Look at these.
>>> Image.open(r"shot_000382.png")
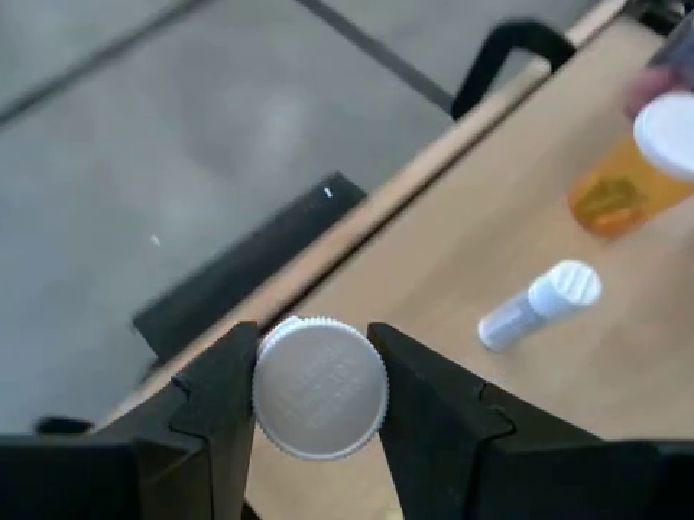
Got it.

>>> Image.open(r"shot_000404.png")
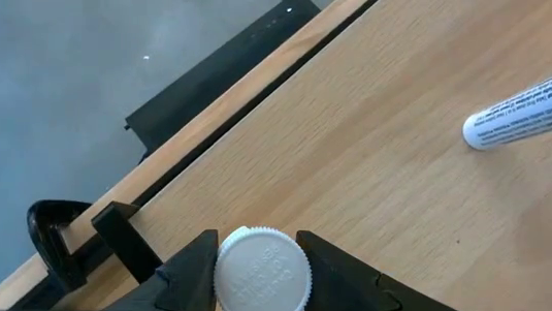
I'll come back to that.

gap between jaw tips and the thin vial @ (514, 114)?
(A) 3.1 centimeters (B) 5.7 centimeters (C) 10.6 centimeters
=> C
